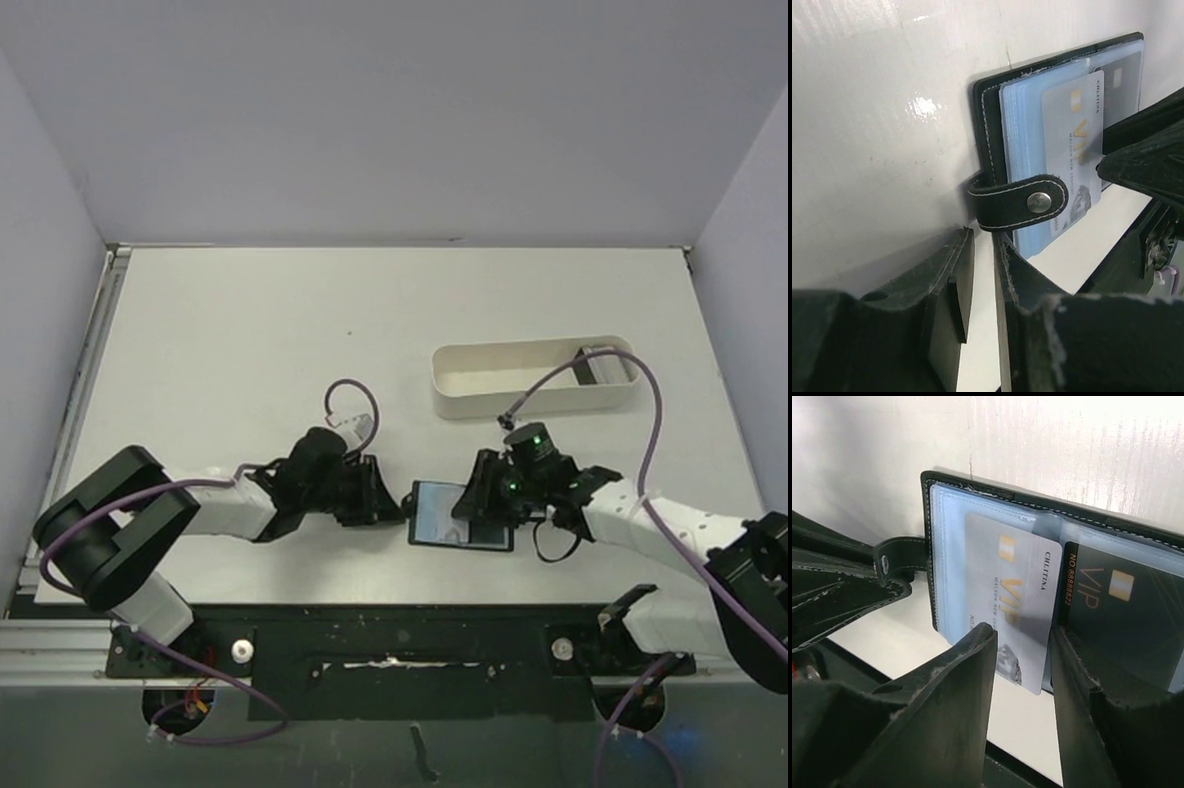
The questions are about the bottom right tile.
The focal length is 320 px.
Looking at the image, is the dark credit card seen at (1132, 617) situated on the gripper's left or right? right
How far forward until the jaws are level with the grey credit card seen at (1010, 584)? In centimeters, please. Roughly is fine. 2
